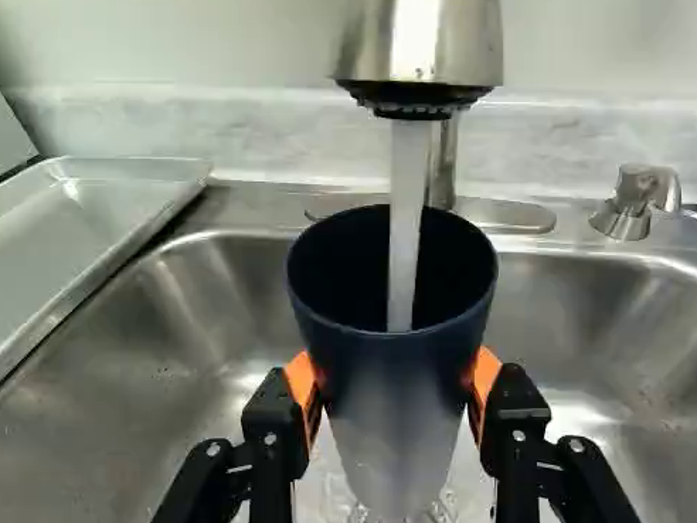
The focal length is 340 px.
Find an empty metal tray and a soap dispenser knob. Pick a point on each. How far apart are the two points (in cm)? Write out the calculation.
Empty metal tray: pixel (60, 255), depth ≈ 31.7 cm
Soap dispenser knob: pixel (633, 203), depth ≈ 31.7 cm
Gap in the image plane ≈ 54.9 cm
Depth gap = 31.7 - 31.7 = 0.0 cm
Distance = sqrt(gap in the image plane^2 + depth gap^2) = sqrt(54.9^2 + 0.0^2) = 54.9 cm
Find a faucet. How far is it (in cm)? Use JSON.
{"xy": [421, 23], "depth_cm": 8.5}
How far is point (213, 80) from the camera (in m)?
0.394
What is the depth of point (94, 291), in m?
0.273
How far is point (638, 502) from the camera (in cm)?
32.9
